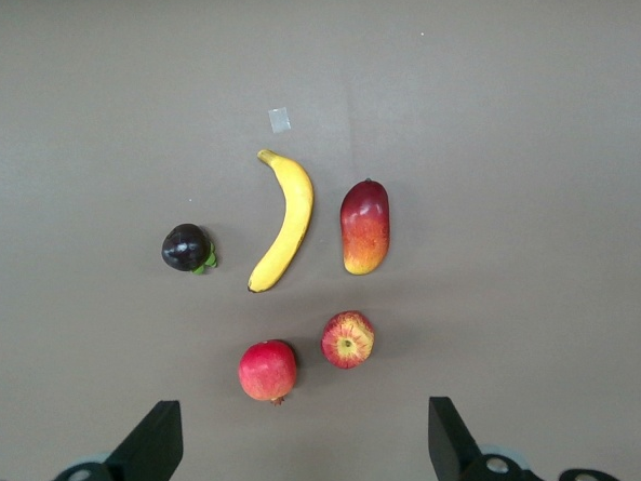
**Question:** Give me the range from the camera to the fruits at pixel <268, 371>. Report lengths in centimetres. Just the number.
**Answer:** 53.7

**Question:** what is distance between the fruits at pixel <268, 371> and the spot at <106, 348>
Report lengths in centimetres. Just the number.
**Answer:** 25.6

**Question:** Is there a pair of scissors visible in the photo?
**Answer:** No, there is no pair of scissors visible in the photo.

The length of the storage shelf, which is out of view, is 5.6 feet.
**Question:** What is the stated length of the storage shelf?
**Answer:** The stated length of the storage shelf is 5.6 feet.

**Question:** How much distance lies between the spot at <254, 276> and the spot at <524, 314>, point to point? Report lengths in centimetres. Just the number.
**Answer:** 37.5

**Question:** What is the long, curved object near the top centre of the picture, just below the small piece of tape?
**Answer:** A yellow banana

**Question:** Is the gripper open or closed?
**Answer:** The gripper is open.

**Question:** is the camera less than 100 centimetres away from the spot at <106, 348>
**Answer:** yes

